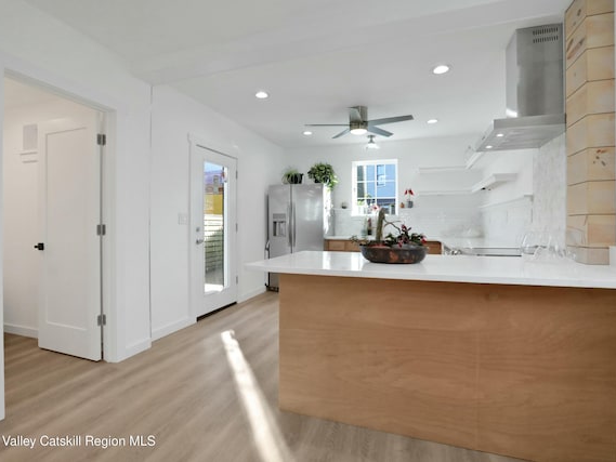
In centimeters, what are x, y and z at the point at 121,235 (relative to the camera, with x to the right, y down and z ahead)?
(-158, 4, 283)

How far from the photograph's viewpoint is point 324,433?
184 centimetres

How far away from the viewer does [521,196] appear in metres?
3.37

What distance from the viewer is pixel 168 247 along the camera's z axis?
3476 millimetres

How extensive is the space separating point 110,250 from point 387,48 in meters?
2.80

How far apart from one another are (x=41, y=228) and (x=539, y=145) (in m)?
4.32

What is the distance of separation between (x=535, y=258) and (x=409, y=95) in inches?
94.0

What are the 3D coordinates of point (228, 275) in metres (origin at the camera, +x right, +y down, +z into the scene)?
(-1.09, 0.61, 4.61)

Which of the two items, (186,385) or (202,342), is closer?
(186,385)

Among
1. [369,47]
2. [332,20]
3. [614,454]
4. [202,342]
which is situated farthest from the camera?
[202,342]

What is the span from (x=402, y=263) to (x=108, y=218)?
2372mm

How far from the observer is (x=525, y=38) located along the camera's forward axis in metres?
2.48

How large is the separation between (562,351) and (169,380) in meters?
2.40

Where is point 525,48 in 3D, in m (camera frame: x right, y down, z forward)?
(1.57, -1.32, 2.48)

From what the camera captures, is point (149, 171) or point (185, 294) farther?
point (185, 294)

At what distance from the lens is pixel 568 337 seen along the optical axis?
1583 mm

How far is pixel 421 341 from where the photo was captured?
178 centimetres

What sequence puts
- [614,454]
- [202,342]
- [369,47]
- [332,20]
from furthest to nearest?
[202,342] > [369,47] > [332,20] > [614,454]

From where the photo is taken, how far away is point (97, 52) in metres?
2.60

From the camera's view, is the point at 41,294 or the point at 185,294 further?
the point at 185,294

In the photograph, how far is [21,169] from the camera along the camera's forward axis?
3.45 m

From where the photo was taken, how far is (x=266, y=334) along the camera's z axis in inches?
136

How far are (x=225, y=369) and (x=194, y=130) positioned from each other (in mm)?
2664
